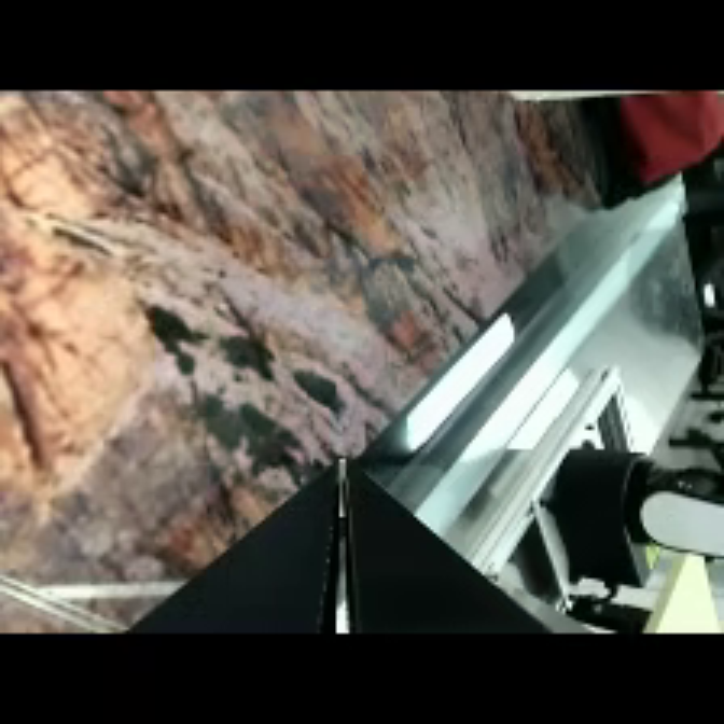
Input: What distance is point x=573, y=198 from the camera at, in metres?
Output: 0.845 m
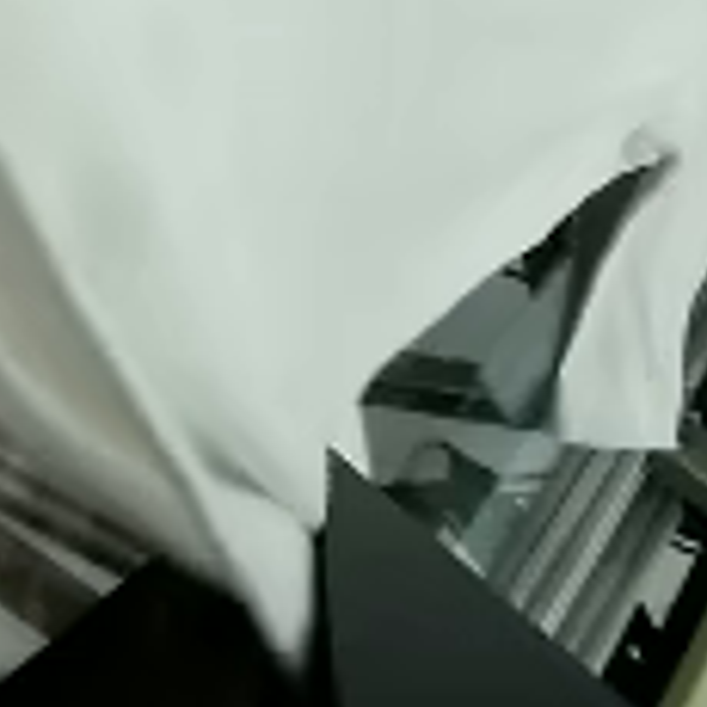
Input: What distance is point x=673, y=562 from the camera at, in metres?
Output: 0.824 m
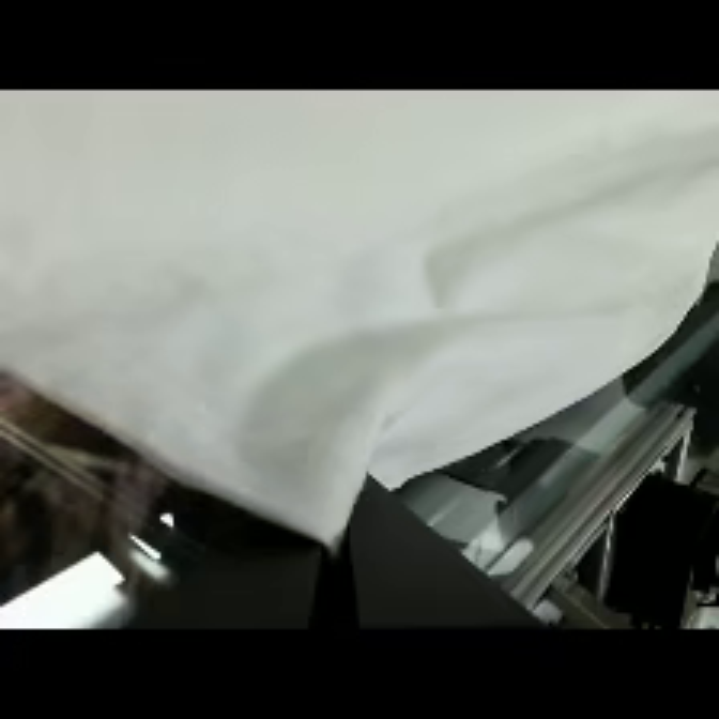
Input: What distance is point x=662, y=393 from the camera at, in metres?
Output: 0.804 m
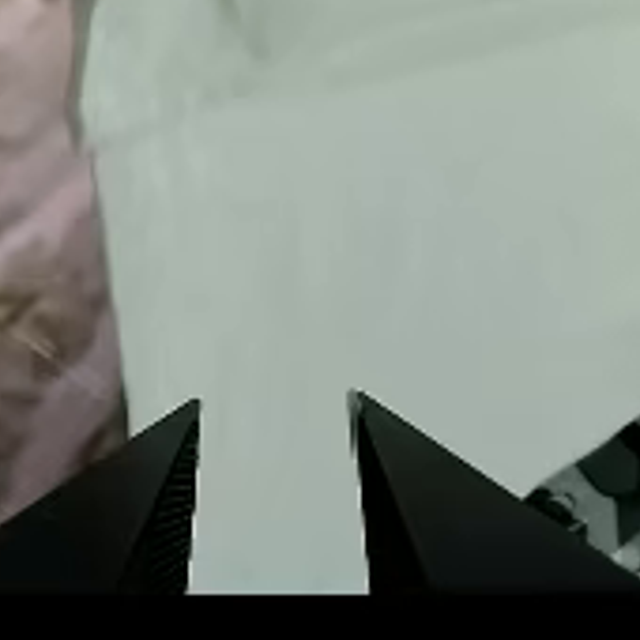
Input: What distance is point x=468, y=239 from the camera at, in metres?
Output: 0.379 m
